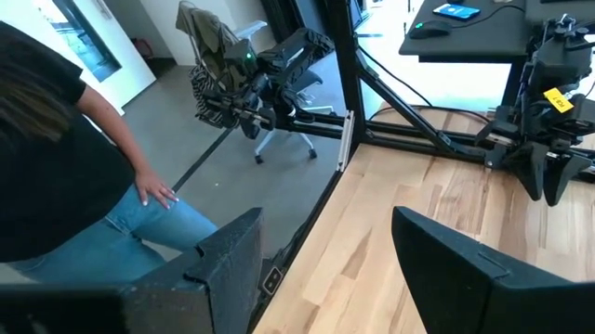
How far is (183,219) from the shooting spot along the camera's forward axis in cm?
110.8

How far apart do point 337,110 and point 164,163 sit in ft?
4.916

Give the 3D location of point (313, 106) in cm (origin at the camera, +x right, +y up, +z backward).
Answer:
(8.3, 47.8, -234.9)

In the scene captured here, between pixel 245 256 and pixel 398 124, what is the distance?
0.786m

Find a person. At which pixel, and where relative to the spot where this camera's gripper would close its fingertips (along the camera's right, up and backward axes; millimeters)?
[64,176], offset (-631, -6, -666)

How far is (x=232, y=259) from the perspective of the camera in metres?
0.070

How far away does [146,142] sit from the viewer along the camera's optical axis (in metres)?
2.839

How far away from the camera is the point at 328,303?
550mm

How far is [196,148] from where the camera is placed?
2.547 metres

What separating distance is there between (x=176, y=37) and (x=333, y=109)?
241.5 centimetres

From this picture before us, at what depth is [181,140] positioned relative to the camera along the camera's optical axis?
106.47 inches

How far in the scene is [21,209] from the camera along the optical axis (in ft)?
2.397

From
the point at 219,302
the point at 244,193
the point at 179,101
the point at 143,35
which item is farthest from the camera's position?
the point at 143,35

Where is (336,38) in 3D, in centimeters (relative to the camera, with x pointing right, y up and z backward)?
(6.8, 26.6, -61.9)

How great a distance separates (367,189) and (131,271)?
0.880 meters

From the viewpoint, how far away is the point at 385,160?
75.5cm

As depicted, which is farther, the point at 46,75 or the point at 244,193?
the point at 244,193
